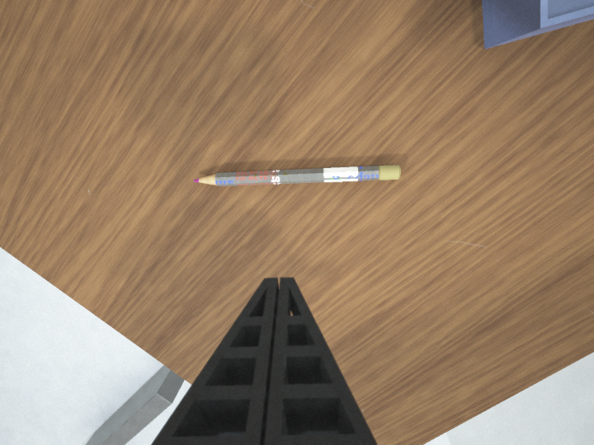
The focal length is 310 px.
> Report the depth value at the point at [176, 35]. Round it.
It's about 7 inches away.
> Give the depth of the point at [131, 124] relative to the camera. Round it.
Close to 7 inches.
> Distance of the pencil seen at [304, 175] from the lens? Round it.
About 7 inches.
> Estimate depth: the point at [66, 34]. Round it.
It's 7 inches away.
